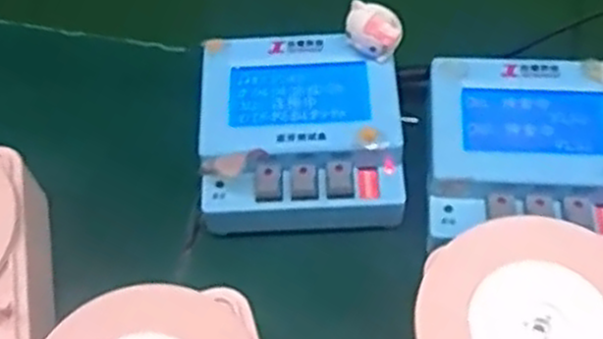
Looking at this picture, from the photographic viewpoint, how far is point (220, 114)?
15.53 inches

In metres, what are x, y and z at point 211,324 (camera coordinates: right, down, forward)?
(-0.039, 0.067, 0.333)

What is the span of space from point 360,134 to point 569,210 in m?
0.105

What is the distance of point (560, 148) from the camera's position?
1.231 feet

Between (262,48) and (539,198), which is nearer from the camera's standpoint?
(539,198)

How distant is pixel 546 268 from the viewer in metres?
0.335

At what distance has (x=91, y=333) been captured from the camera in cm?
32.9

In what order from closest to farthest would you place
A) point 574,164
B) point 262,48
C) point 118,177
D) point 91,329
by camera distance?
point 91,329, point 574,164, point 262,48, point 118,177

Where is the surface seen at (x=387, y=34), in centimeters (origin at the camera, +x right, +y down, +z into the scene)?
(4.3, -6.7, 38.9)

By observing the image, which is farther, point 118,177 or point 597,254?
point 118,177

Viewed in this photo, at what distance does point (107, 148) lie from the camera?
55.4 cm

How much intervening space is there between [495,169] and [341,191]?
0.075 metres

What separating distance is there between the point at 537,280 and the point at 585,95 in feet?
0.366

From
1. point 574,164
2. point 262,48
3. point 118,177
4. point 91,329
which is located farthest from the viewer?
point 118,177

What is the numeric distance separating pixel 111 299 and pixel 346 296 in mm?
123

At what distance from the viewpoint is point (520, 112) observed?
38.9cm

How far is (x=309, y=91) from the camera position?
401mm

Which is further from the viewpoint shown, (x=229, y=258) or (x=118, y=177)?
(x=118, y=177)

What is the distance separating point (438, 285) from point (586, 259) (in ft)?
0.223

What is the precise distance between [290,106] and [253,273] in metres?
0.088

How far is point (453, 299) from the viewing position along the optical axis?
33.1cm

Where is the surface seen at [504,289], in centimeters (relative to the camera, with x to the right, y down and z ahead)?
(8.7, 5.1, 33.2)

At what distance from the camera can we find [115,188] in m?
0.563
